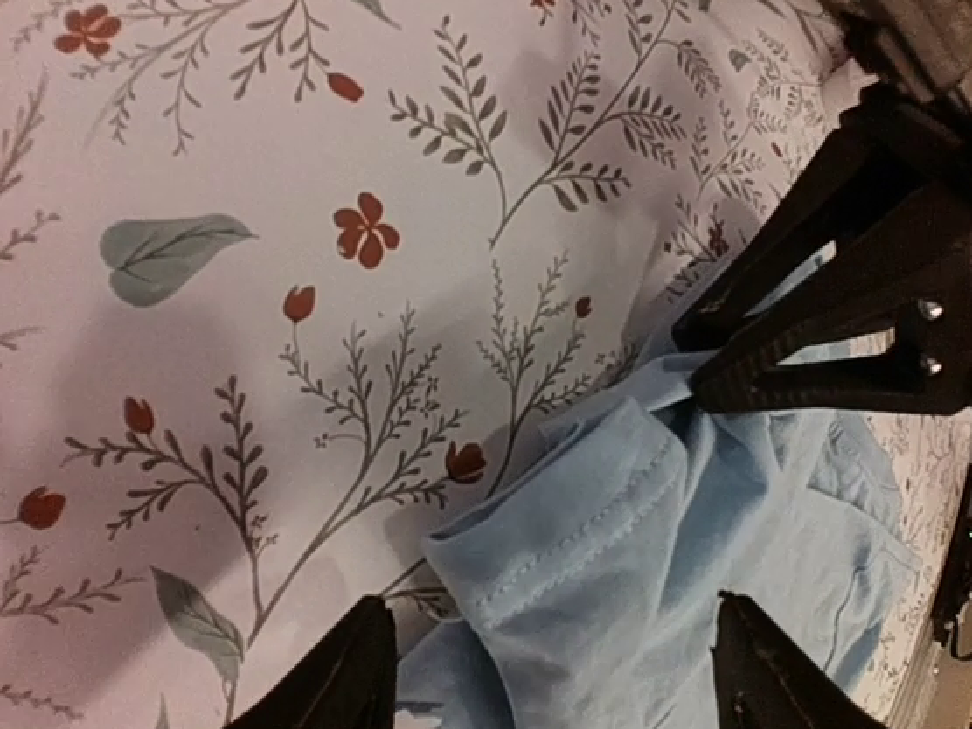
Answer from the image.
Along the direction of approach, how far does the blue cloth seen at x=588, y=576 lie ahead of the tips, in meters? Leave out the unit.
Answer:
0.025
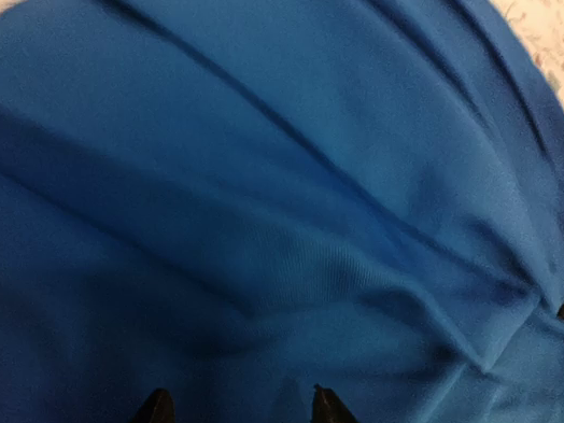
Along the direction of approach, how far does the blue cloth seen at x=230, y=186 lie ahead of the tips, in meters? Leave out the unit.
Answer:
0.053
